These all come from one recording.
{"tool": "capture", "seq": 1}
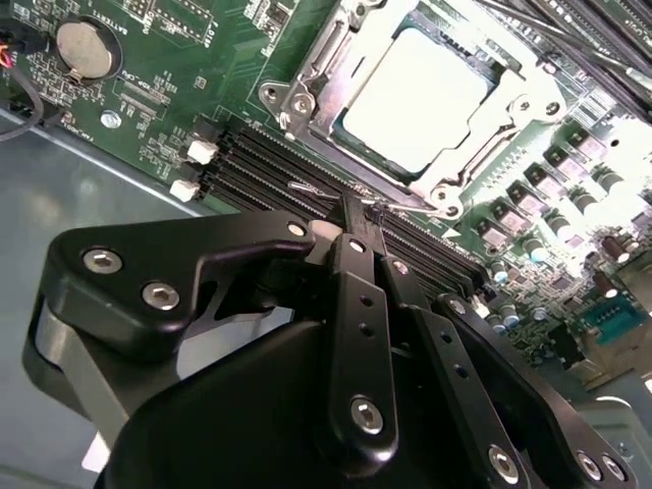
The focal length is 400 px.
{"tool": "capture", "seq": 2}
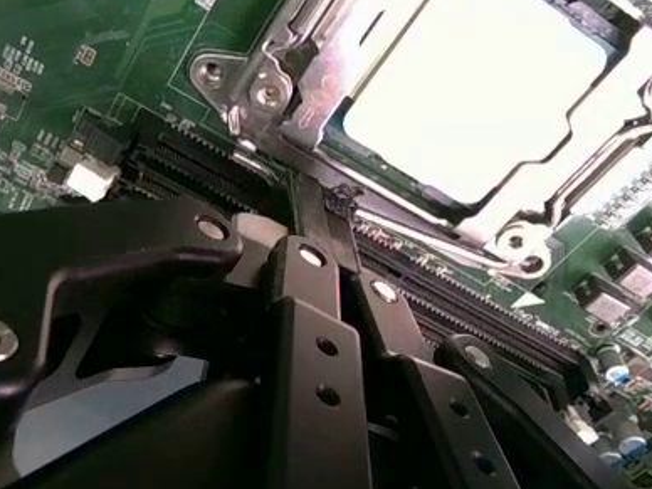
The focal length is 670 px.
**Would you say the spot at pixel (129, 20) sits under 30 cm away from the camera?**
yep

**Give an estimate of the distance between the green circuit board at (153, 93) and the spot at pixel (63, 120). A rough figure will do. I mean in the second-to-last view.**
4 cm

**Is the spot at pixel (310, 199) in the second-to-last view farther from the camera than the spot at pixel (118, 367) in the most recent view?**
yep

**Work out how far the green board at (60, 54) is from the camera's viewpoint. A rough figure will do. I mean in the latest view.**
14 cm

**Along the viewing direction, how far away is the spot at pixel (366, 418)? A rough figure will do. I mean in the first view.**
6 cm

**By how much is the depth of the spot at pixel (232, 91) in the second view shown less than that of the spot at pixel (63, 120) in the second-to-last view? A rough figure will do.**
3 cm

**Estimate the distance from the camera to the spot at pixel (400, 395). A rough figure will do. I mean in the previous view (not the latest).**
8 cm

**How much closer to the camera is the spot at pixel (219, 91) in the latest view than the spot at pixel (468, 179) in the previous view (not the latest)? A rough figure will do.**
2 cm

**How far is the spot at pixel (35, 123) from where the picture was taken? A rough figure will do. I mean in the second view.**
15 cm

